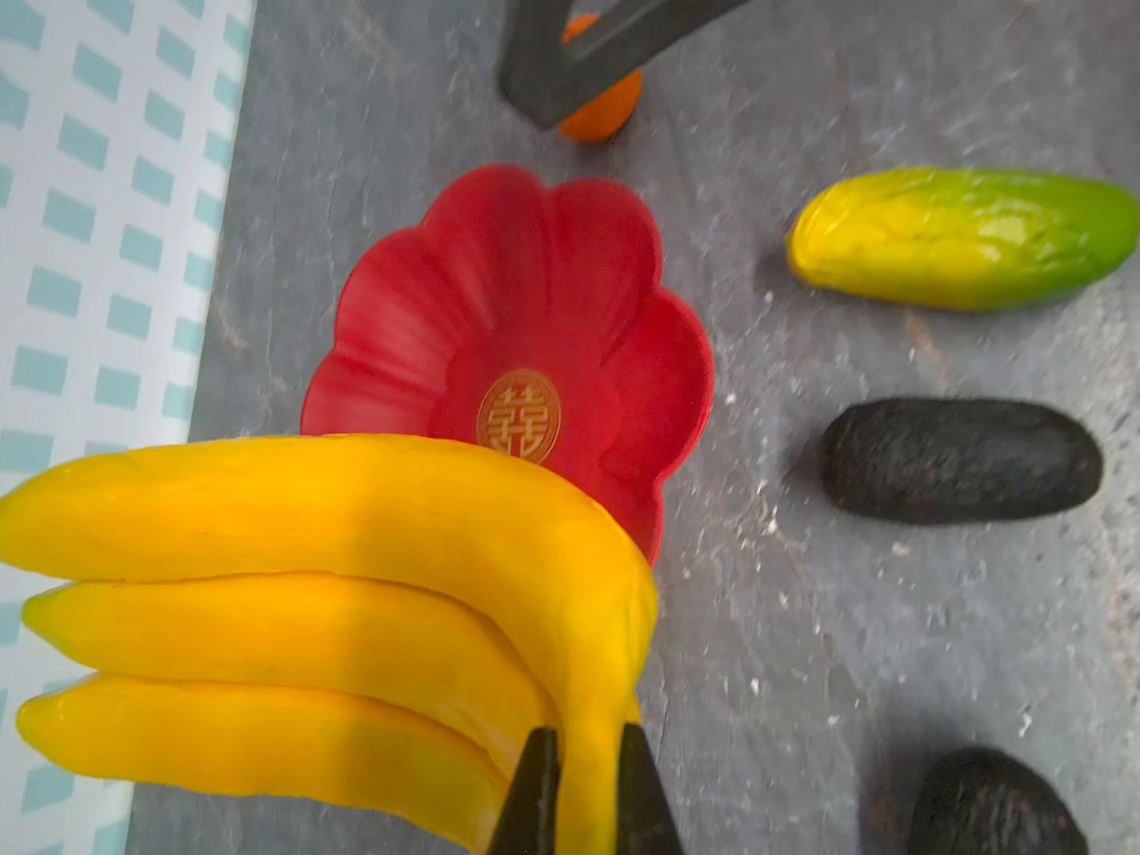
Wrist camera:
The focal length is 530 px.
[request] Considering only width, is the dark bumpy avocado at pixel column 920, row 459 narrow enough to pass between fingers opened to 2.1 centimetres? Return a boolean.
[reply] false
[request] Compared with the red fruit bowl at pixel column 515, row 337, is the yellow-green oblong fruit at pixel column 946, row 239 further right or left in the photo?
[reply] right
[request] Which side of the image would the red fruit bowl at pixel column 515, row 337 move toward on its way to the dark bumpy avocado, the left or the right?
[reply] right
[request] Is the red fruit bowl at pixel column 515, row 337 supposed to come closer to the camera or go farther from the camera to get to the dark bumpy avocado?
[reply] closer
